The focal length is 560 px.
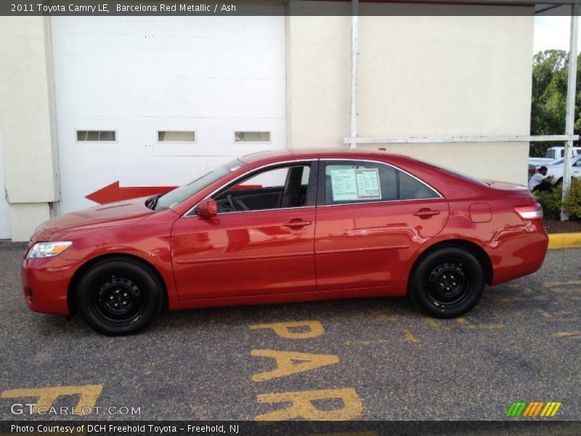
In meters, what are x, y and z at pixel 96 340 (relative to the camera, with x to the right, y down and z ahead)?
(-1.59, 1.01, 4.62)

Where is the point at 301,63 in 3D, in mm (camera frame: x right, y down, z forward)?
(171, -2348, 8555)

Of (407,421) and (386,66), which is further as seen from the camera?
(386,66)

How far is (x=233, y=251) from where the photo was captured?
467cm

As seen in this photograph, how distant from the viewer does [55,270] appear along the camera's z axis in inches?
177

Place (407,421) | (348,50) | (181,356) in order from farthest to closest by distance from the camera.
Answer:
(348,50), (181,356), (407,421)

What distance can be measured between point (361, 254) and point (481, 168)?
511 cm

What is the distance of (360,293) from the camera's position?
496cm

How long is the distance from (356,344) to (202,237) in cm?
153

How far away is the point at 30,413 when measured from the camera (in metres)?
3.47

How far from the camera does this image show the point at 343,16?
8.62 m

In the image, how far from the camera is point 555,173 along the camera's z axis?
701 inches

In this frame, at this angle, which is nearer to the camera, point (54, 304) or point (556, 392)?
point (556, 392)

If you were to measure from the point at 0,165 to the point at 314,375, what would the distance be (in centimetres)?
637

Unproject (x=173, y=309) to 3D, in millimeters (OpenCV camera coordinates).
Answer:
(-978, 764, 4715)

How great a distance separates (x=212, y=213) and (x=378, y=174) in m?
1.54

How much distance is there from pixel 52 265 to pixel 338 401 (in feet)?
8.22

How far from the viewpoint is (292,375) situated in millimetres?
3988

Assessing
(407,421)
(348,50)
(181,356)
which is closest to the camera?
(407,421)

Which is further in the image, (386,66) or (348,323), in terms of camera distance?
(386,66)

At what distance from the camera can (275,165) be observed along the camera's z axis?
500 cm

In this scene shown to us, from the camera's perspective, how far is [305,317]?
204 inches

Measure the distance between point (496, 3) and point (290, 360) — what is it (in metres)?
7.27
